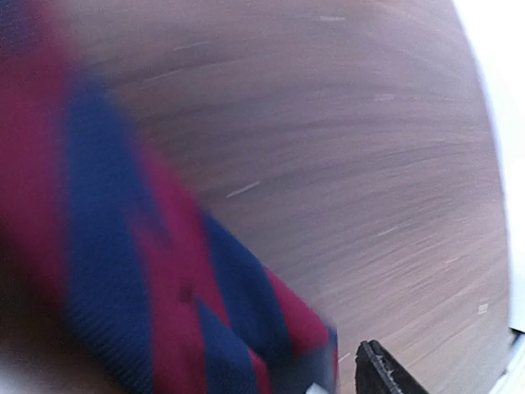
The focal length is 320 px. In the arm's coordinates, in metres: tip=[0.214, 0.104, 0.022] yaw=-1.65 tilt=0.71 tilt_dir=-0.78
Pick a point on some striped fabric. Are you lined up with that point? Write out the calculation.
Striped fabric: at (173, 305)
Spot straight below the gripper: (264, 350)
Offset right in the picture ≈ -0.030 m
Offset up in the picture ≈ 0.020 m
Picture right, in the arm's axes = (cos(yaw), sin(yaw)) = (cos(-1.65), sin(-1.65)) = (-0.079, -0.997)
Picture up, in the arm's axes = (-sin(yaw), cos(yaw)) = (0.997, -0.079)
Move = offset right * picture right + offset up * picture up = -0.030 * (-0.079, -0.997) + 0.020 * (0.997, -0.079) = (0.022, 0.028) m
Goal = tip + move = (0.214, 0.104) + (0.022, 0.028) = (0.236, 0.132) m
Length of the move = sqrt(0.022^2 + 0.028^2) = 0.036 m
Lined up (within 0.02 m)? 0.036 >= 0.02, so no
